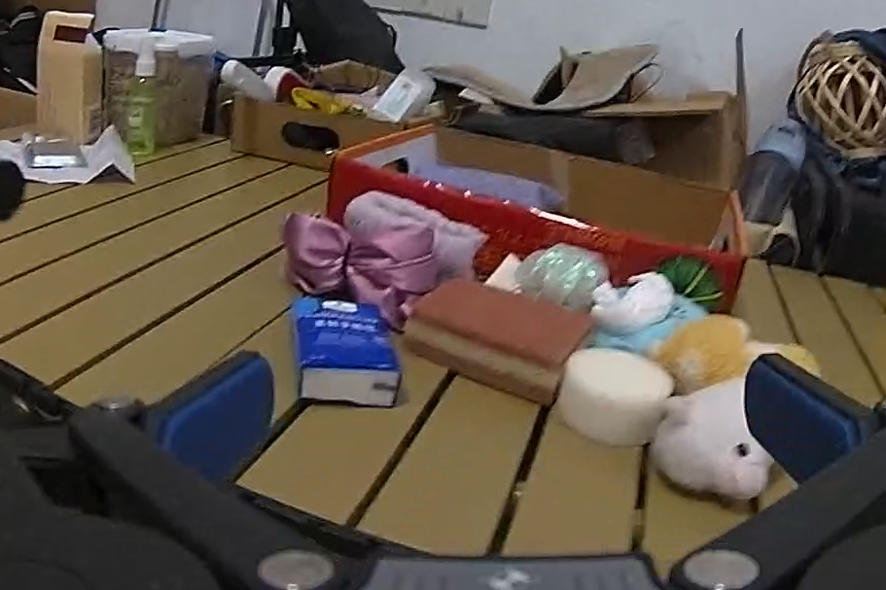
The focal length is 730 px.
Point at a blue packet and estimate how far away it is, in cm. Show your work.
Position in the image: (345, 348)
Edge pixels: (295, 350), (397, 354)
Size in the image = sqrt((397 - 295)^2 + (354 - 350)^2) = 102 px
Physical size ≈ 5.4 cm
Depth = focal length * physical size / size in the image = 730 * 5.4 / 102 = 38.6 cm
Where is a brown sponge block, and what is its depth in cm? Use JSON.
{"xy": [501, 333], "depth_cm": 41.5}
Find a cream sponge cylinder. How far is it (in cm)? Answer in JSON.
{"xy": [615, 394], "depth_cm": 37.0}
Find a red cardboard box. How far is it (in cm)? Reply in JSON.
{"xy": [530, 231], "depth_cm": 52.6}
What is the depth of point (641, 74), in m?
1.064
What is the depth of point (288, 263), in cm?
48.8
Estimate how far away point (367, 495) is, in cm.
29.6
